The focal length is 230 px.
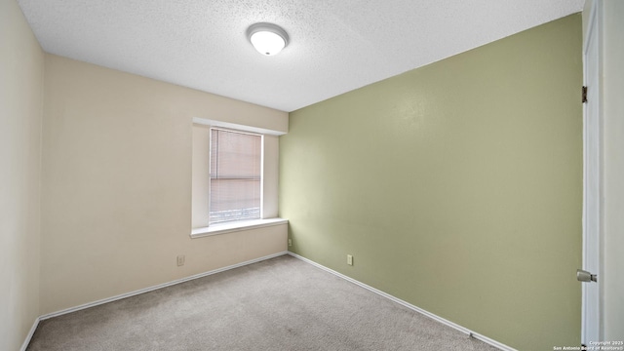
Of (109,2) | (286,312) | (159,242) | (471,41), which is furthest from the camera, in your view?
(159,242)

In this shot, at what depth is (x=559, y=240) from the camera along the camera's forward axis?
1.63 meters

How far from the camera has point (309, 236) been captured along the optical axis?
12.0 ft

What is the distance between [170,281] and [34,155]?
1.82 metres

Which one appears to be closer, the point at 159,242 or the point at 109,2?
the point at 109,2

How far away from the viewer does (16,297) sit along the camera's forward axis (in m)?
1.65

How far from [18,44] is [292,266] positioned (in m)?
3.41

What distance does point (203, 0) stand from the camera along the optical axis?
151 cm

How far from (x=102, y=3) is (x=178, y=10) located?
479 millimetres

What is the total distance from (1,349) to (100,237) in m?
1.13

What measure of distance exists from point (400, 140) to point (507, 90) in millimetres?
964

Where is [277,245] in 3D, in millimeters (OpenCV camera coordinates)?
(-586, 1181, 3930)

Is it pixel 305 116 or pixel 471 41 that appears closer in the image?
pixel 471 41

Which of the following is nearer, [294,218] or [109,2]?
[109,2]

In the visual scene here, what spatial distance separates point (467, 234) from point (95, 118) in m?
3.80

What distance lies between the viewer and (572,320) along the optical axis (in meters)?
1.57

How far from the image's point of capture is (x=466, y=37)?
187 cm

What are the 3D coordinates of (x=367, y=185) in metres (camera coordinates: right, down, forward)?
(0.68, 0.13, 2.88)

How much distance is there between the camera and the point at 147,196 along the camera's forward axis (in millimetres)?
2715

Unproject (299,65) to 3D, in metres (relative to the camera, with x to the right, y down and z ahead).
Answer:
(-0.13, -1.13, 2.39)

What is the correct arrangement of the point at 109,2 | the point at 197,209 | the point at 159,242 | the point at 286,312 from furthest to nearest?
the point at 197,209, the point at 159,242, the point at 286,312, the point at 109,2

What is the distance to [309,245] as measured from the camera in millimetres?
3646

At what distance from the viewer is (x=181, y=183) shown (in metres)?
2.98
